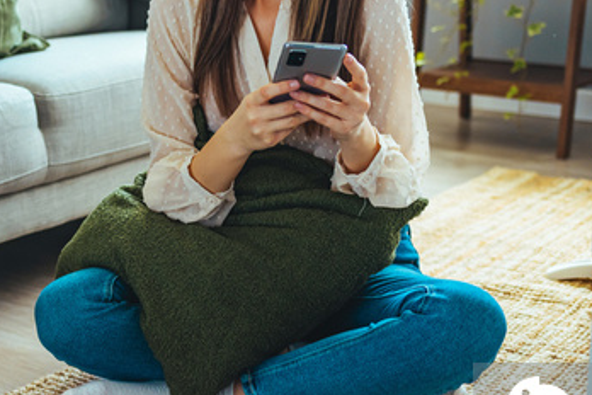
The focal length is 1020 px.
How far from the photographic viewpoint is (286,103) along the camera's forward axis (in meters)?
1.24

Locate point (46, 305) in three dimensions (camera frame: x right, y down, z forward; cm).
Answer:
(-35, 15, 141)

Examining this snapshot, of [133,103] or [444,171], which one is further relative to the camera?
[444,171]

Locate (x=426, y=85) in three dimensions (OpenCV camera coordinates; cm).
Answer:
(42, -36, 337)

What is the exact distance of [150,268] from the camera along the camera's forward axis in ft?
4.45

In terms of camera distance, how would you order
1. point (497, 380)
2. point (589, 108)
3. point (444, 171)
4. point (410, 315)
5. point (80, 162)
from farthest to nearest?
point (589, 108)
point (444, 171)
point (80, 162)
point (497, 380)
point (410, 315)

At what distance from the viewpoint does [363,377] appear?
4.36 feet

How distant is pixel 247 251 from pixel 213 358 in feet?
0.49

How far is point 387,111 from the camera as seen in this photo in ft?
4.71

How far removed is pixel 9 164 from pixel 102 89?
30cm

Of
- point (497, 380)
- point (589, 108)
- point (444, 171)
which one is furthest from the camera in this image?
point (589, 108)

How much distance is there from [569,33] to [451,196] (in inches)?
35.3

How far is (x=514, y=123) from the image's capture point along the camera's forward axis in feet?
11.7

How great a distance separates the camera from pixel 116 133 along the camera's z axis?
2.10 metres

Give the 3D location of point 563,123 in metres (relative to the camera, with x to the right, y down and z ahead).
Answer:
(0.78, -0.22, 3.07)

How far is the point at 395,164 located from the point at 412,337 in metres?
0.23

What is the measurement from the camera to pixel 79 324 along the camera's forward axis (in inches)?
54.3

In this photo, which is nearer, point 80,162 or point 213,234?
point 213,234

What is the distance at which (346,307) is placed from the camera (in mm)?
1453

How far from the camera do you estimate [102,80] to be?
81.5 inches

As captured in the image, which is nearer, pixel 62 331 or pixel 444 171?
pixel 62 331

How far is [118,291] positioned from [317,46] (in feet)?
1.52

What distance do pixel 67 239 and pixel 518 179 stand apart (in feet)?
4.04
